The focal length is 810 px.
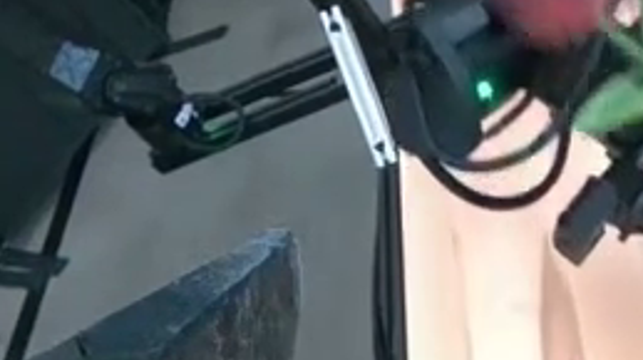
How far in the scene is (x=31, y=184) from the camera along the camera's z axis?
2.723 metres

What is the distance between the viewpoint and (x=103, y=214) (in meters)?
2.555

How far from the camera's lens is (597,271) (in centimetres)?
55.7

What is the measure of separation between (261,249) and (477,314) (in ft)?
1.697

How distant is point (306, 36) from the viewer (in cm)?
252.8

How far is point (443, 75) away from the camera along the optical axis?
15.64 inches

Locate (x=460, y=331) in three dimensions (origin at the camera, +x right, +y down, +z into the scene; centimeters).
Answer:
(10.4, 11.2, 59.5)

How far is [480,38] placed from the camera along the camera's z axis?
1.311 feet

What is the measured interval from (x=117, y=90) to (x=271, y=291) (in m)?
0.749

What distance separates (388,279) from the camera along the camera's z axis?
0.664 meters

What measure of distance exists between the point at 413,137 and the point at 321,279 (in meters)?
1.504

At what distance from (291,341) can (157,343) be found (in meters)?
0.032

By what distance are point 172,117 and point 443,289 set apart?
382mm

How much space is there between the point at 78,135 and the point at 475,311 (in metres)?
2.422

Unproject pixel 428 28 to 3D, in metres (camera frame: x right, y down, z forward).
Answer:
(0.054, -0.076, 0.396)

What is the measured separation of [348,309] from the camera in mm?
1805

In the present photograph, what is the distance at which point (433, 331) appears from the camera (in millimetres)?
610

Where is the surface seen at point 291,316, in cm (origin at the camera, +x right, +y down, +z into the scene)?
(-0.3, 1.7, 10.8)
